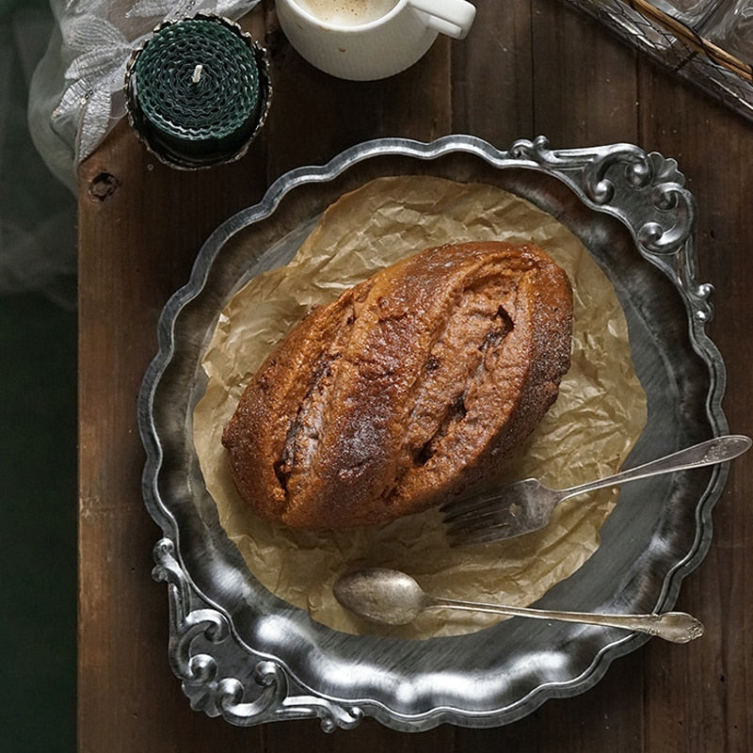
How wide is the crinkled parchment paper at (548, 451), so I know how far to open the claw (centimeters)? 19.8 centimeters
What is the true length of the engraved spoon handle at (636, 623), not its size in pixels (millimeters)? 119 millimeters
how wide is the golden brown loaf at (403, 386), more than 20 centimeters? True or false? False
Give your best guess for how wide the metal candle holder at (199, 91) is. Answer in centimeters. 6.4 centimeters
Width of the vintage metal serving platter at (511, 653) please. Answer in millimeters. 253 millimeters
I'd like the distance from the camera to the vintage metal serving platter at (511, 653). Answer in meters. 0.738 meters
